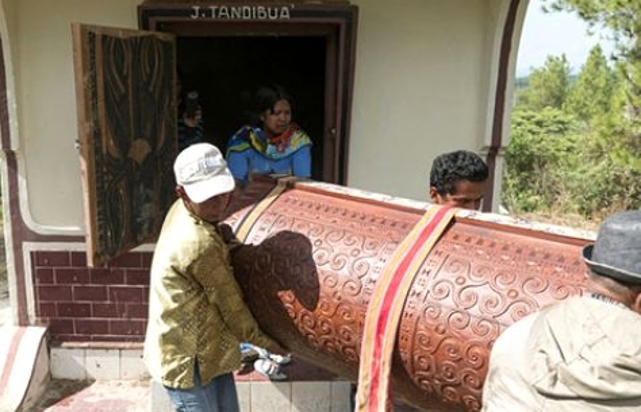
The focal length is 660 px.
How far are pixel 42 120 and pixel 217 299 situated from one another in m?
2.00

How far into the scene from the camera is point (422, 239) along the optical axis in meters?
1.86

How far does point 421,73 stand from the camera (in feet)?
12.1

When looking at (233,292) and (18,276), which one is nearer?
(233,292)

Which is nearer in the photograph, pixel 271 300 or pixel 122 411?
pixel 271 300

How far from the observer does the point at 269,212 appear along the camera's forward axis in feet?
7.29

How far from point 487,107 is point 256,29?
132cm

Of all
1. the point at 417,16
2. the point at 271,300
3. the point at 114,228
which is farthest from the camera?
the point at 417,16

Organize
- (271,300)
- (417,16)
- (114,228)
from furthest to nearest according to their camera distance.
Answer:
1. (417,16)
2. (114,228)
3. (271,300)

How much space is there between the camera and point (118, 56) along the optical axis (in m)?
2.94

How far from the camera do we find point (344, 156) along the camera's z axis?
12.0 feet

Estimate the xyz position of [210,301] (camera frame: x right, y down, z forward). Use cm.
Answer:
(-37, 32, 219)

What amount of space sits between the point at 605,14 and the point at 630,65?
1000 mm

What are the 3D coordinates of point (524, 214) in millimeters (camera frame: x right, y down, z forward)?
(3549, 150, 11846)

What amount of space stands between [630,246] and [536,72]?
86.0 feet

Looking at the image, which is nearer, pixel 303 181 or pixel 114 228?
pixel 303 181

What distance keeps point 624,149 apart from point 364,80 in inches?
267

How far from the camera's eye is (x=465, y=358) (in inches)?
66.0

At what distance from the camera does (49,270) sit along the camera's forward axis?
3665mm

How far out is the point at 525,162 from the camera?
46.4ft

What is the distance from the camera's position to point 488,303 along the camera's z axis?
167 centimetres

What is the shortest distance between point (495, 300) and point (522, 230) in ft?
0.85

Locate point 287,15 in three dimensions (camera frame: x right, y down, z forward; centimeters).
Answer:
(-17, -98, 344)
